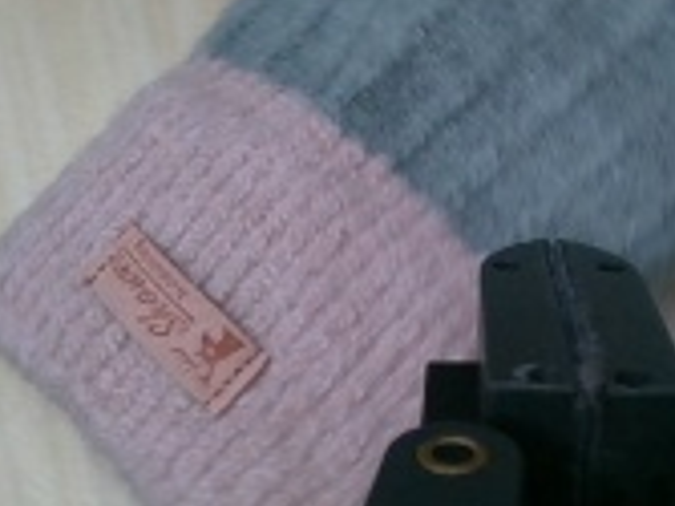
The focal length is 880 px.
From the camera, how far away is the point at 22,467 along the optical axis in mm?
144

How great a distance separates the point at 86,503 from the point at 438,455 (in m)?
0.085

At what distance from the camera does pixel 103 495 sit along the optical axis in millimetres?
137

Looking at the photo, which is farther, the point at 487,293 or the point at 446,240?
the point at 446,240

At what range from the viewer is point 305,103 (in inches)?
5.54

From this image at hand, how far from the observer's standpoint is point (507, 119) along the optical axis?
13.0 cm

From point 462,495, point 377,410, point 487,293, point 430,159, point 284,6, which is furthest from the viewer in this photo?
point 284,6

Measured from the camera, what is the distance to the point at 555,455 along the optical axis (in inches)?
2.83

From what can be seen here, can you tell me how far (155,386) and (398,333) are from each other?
0.125 feet

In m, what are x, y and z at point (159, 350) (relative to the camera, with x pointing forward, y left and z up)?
(0.134, 0.025, -0.014)

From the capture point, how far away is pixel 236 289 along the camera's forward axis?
13.1cm

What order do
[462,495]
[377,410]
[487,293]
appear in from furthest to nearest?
[377,410], [487,293], [462,495]

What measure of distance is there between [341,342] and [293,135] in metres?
0.034

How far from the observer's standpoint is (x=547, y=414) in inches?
2.81

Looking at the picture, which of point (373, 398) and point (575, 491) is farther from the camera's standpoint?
point (373, 398)

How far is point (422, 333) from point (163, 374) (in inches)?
1.64

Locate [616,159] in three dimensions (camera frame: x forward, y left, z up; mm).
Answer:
(122, -40, 13)

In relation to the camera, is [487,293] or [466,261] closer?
[487,293]

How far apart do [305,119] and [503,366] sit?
0.241 ft

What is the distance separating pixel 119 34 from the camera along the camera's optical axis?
171mm

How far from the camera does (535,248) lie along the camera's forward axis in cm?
9.4

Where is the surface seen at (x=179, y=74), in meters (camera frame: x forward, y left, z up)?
(0.153, 0.026, 0.030)
